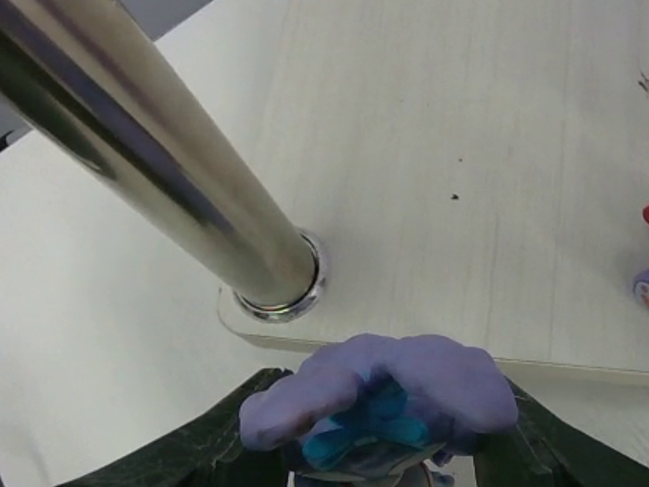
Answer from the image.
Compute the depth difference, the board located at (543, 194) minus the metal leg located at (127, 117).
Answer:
around 7.0cm
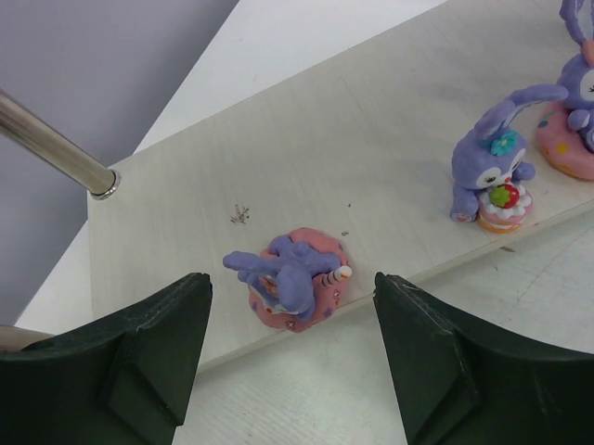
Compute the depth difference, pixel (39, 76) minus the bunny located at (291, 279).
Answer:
around 19.7cm
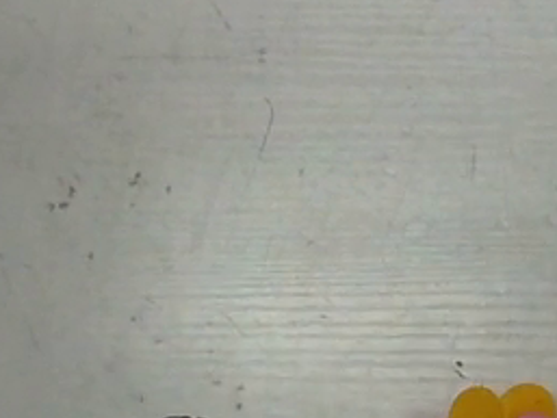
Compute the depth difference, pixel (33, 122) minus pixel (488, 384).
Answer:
around 6.8cm
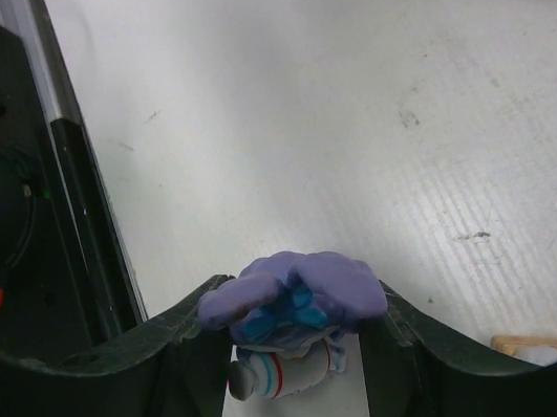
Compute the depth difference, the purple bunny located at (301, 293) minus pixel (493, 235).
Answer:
around -3.5cm
